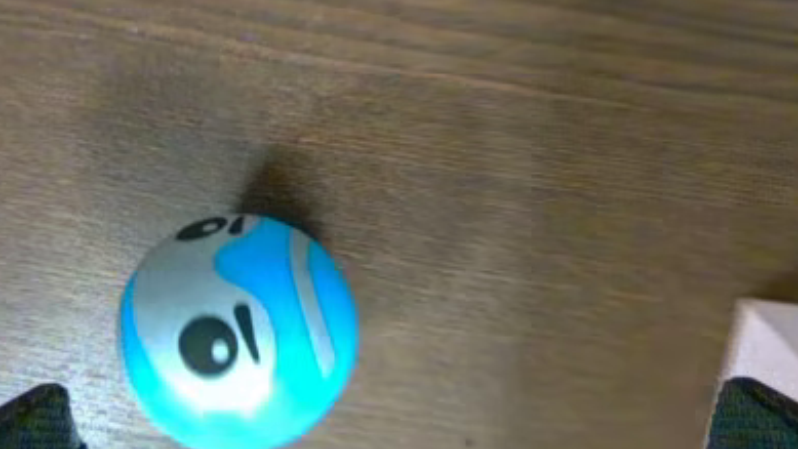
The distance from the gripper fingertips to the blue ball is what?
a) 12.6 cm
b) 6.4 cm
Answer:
b
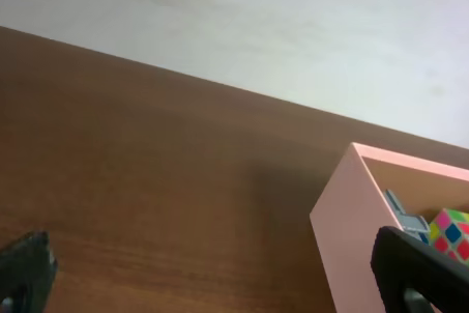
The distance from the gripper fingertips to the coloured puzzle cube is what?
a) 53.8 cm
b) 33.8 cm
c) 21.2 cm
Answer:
b
